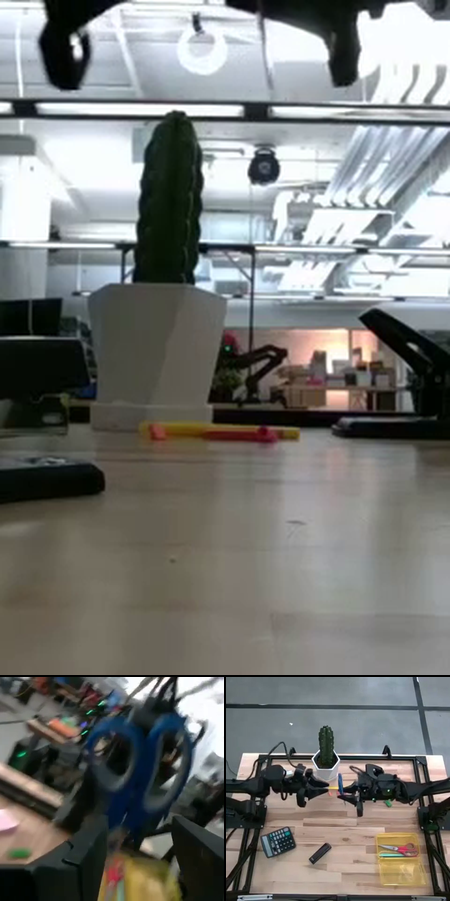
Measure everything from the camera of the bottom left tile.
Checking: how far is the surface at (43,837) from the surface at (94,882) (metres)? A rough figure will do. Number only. 0.55
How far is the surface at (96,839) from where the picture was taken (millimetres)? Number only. 77
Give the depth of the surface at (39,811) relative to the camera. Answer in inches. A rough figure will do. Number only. 26
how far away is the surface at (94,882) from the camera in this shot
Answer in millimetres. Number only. 77
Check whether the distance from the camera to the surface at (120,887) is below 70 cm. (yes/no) Yes.
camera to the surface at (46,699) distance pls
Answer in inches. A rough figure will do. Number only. 201
